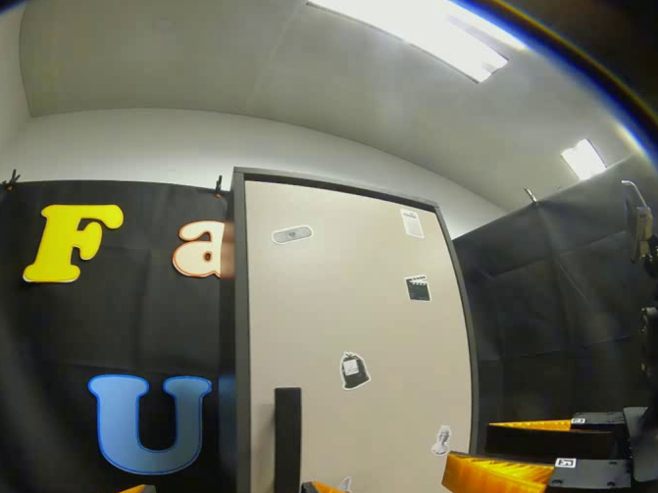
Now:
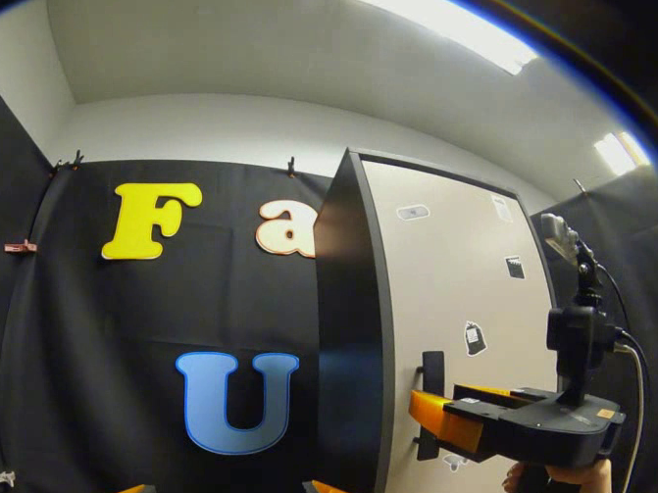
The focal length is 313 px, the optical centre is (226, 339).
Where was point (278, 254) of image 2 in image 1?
[194, 277]
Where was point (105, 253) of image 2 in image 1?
[26, 276]
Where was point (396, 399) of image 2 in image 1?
[253, 434]
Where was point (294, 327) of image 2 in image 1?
[206, 351]
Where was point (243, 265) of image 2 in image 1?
[158, 288]
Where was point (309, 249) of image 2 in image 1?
[225, 270]
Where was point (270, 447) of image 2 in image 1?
[184, 468]
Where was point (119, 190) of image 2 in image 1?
[45, 212]
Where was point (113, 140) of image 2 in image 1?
[53, 158]
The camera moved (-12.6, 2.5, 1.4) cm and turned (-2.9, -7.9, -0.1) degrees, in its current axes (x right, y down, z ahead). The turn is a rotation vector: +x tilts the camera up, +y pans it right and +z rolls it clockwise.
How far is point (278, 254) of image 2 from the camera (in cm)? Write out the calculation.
Match in image 1: (194, 277)
Lens distortion: too large to triangulate
Depth by eye ≈ 87.5 cm
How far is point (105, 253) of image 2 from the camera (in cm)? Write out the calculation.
Match in image 1: (26, 276)
Lens distortion: too large to triangulate
Depth by eye ≈ 81.1 cm
